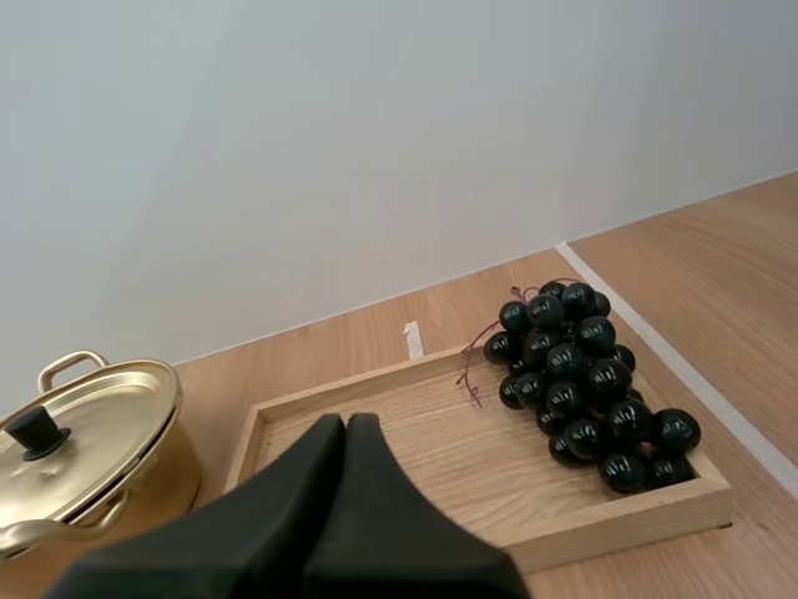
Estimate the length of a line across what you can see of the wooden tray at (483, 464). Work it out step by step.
Real size ≈ 28.4 cm
Opposite edges: (277, 398), (728, 523)
Apparent size = sqrt((728 - 277)^2 + (523 - 398)^2) = 468 px
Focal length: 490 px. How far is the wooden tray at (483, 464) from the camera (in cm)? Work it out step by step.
Depth = focal length * real size / apparent size = 490 * 28.4 / 468 = 29.7 cm
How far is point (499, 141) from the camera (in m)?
0.434
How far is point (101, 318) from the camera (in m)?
0.487
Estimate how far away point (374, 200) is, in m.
0.451
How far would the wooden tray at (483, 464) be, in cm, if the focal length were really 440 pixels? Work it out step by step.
Depth = focal length * real size / apparent size = 440 * 28.4 / 468 = 26.7 cm
